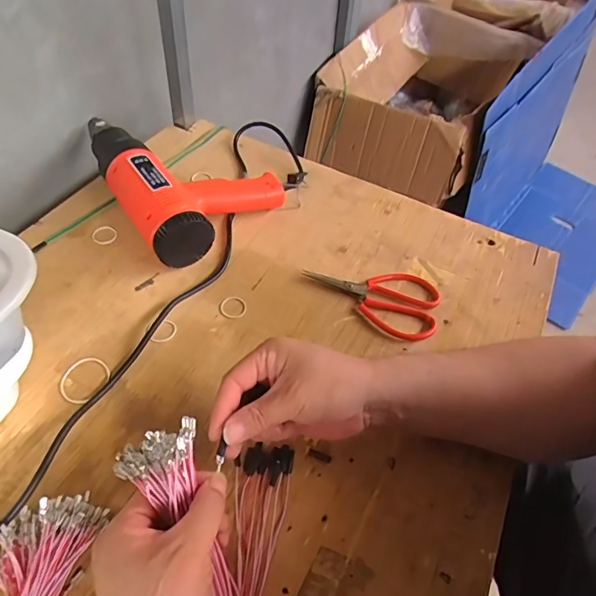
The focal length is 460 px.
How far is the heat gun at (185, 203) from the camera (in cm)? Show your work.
Endpoints: (89, 135), (284, 196)
Real size ≈ 26.9 cm
Size in pixels = √((284 - 89)² + (196 - 135)²) = 204 px
Distance from the camera = focal length × real size / size in pixels = 460 × 26.9 / 204 = 60.7 cm
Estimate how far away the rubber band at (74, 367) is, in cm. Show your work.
Endpoints: (63, 399), (103, 360)
Real size ≈ 5.3 cm
Size in pixels = √((103 - 63)² + (399 - 360)²) = 56 px
Distance from the camera = focal length × real size / size in pixels = 460 × 5.3 / 56 = 43.5 cm
